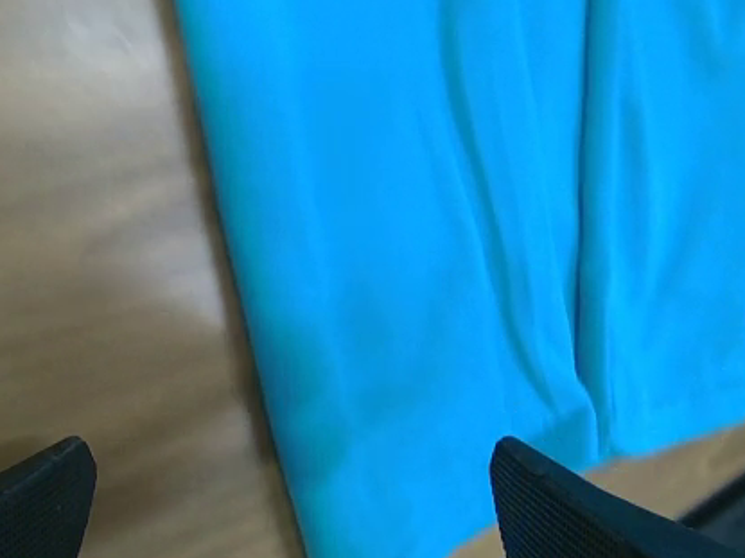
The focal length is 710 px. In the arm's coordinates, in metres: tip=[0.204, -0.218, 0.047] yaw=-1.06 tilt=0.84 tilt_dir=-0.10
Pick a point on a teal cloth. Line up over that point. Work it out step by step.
Teal cloth: pixel (485, 135)
Where the gripper would land: (218, 413)
Error right in the image ≈ 0.084 m
Error up in the image ≈ 0.071 m
Image right, in the arm's axes = (cos(yaw), sin(yaw)) = (cos(-1.06), sin(-1.06)) = (0.489, -0.872)
Image up, in the arm's axes = (-sin(yaw), cos(yaw)) = (0.872, 0.489)
Move = error right * image right + error up * image up = 0.084 * (0.489, -0.872) + 0.071 * (0.872, 0.489) = (0.103, -0.039) m
New position = tip + move = (0.204, -0.218) + (0.103, -0.039) = (0.307, -0.257) m
Distance to move = sqrt(0.103^2 + (-0.039)^2) = 0.110 m
Already lined up (within 0.02 m)? 0.110 >= 0.02, so no
